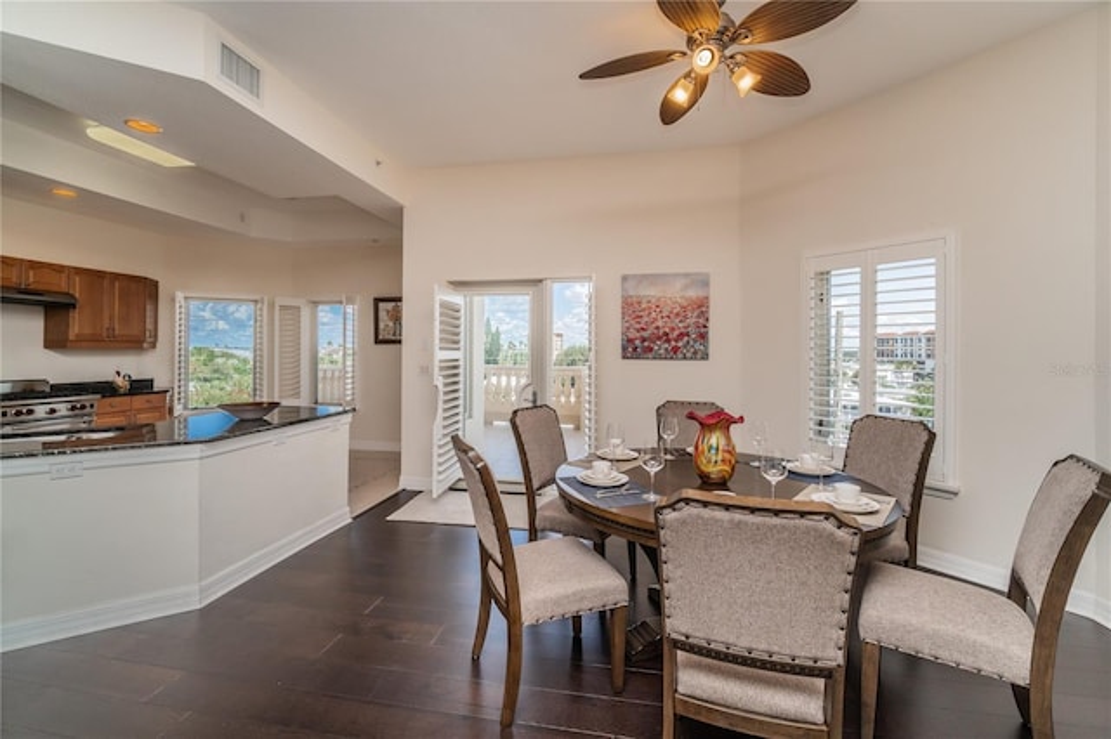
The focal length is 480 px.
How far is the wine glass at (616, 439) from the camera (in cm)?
261.1
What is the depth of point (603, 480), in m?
2.201
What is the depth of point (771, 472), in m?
2.053
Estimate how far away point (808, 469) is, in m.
2.396
